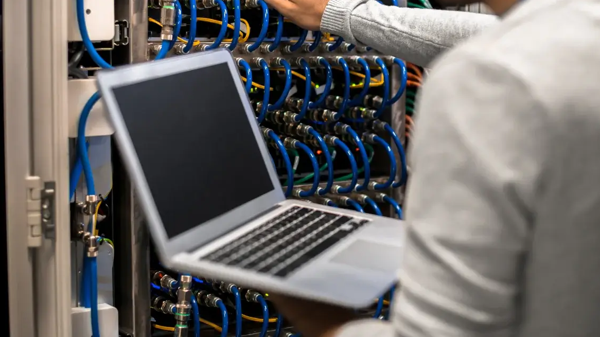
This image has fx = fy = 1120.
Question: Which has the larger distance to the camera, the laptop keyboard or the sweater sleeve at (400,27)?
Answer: sweater sleeve

